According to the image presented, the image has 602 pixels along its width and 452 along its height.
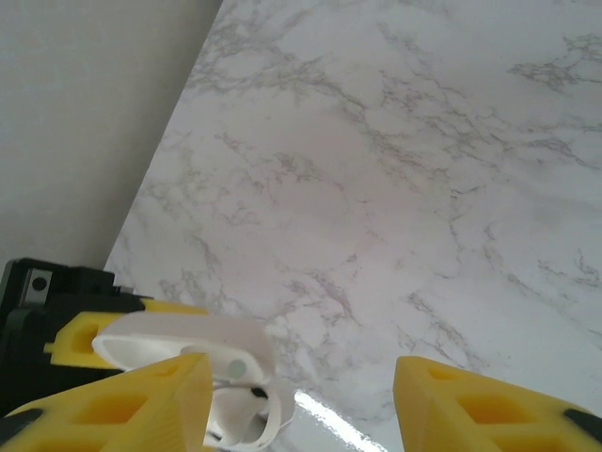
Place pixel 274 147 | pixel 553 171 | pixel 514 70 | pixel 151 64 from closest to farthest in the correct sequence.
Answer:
pixel 553 171, pixel 514 70, pixel 274 147, pixel 151 64

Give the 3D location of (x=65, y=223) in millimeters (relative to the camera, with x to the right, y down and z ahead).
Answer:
(-432, -10, 675)

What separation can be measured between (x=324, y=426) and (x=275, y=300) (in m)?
0.16

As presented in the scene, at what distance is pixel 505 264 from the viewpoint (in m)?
0.36

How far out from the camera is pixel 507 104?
397mm

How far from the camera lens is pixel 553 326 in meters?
0.33

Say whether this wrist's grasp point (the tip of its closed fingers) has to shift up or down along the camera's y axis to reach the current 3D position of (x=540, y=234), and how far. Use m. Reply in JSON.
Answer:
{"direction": "up", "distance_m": 0.031}

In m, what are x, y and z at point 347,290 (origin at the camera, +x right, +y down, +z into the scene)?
(0.055, 0.073, 0.439)

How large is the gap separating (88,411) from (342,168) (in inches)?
17.37

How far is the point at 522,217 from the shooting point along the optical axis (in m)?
0.36

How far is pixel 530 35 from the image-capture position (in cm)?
40.2

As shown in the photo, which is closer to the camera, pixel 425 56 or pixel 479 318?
pixel 479 318

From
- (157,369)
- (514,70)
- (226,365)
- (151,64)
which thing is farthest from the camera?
(151,64)

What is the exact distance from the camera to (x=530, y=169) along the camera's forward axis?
37.0cm

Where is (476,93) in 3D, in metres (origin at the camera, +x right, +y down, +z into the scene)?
(0.198, -0.153, 0.417)

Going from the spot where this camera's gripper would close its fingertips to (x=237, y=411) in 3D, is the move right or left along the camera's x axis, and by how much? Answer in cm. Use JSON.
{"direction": "left", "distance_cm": 1.9}

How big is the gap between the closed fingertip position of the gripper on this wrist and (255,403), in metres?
0.03

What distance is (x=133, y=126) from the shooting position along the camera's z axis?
2.365ft

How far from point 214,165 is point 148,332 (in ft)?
1.73

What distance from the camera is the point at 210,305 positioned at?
541 millimetres

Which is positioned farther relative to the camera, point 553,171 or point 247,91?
point 247,91

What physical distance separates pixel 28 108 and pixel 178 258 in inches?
13.02

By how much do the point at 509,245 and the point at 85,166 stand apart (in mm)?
686

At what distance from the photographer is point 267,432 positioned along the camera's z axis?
0.11 metres

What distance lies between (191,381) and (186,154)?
0.62m

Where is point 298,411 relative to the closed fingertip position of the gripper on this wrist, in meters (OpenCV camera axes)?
(-0.003, 0.179, 0.340)
